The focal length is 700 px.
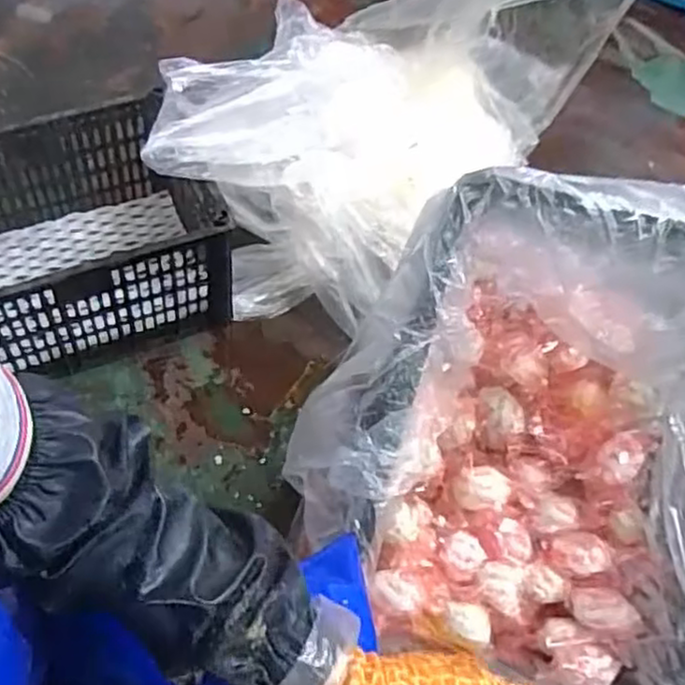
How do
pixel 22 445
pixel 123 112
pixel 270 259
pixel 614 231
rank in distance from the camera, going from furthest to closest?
pixel 270 259 → pixel 123 112 → pixel 614 231 → pixel 22 445

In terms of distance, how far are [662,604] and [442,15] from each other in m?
0.99

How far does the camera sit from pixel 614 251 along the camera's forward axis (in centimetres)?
61.4

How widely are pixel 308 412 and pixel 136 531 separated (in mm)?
289

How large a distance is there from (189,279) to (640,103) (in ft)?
3.58

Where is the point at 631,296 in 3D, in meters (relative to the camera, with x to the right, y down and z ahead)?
(0.249, -0.038, 0.652)

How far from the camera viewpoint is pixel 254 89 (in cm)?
104.6

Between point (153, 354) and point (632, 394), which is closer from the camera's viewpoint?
point (632, 394)

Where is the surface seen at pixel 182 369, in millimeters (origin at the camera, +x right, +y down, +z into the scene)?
(-254, 43, 1071)

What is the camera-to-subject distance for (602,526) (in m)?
0.73

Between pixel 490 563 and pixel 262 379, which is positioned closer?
pixel 490 563

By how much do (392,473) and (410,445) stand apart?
0.03 metres

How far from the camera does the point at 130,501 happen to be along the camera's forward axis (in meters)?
0.37

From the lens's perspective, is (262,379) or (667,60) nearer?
(262,379)

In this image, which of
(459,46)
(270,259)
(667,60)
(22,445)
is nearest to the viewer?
(22,445)

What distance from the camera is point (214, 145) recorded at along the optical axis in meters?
1.02

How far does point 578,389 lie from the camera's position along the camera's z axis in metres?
0.76

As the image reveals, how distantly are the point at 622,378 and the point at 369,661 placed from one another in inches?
18.44

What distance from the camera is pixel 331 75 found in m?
1.11

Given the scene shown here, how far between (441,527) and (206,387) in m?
0.47

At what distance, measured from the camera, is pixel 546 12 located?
122.8cm

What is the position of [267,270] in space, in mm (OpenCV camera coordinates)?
(-129, -117, 1159)

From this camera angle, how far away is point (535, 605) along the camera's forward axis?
0.74 metres
